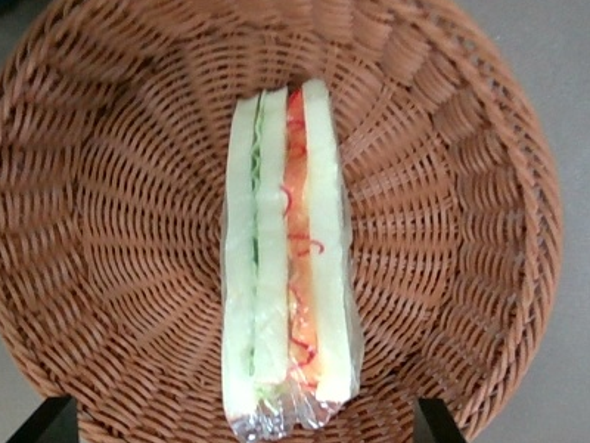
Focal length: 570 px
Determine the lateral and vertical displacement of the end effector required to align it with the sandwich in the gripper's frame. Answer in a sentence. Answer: The gripper is lined up with the sandwich once it moves 0.012 metres right and 0.022 metres up.
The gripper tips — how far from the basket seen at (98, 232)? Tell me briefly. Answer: Straight-line range from the fingertips to the basket: 0.202 metres.
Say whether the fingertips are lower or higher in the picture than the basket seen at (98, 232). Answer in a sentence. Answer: In the picture, the fingertips appear lower than the basket seen at (98, 232).
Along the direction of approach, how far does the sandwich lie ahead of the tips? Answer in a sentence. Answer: Only counting the approach direction, the sandwich is forward of the fingertip plane by 0.088 metres.
